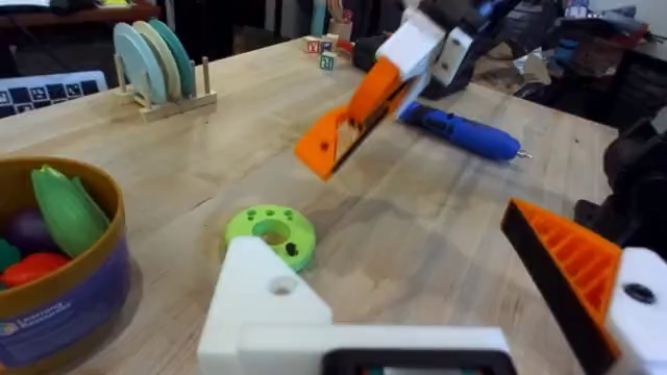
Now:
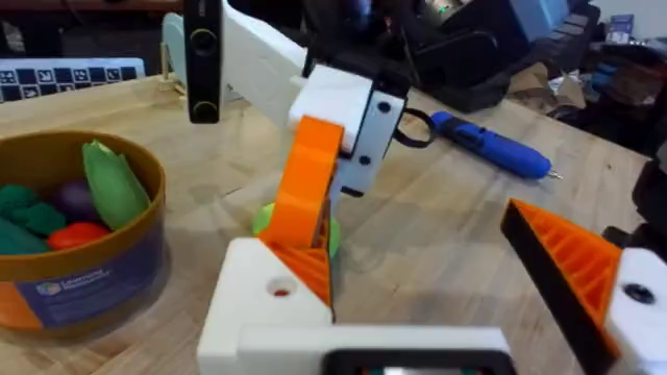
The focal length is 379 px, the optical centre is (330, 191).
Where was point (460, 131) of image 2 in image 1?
[429, 119]
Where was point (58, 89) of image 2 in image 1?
[16, 110]
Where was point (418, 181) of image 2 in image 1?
[391, 173]
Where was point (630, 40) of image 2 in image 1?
[587, 13]
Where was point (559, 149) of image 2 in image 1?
[527, 128]
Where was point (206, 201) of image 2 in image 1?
[174, 216]
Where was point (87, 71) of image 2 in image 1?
[44, 89]
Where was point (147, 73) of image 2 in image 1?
[109, 86]
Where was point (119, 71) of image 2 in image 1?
[79, 86]
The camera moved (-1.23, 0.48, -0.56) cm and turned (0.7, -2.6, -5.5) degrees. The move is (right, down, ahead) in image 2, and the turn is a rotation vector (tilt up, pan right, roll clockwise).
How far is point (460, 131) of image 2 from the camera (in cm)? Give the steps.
In image 1: (429, 119)
Lens distortion: small
Corrected for the turn = (429, 119) rotated by (-0.7, 2.6, 5.5) degrees = (454, 134)
Shift in x = 454 − 460 = -6 px, too small to triangulate
Estimated depth ≈ 63.8 cm
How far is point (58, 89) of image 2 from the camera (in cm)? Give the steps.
In image 1: (16, 110)
Lens distortion: small
Corrected for the turn = (16, 110) rotated by (-0.7, 2.6, 5.5) degrees = (53, 90)
Shift in x = 53 − 58 = -5 px, too small to triangulate
Estimated depth ≈ 130.8 cm
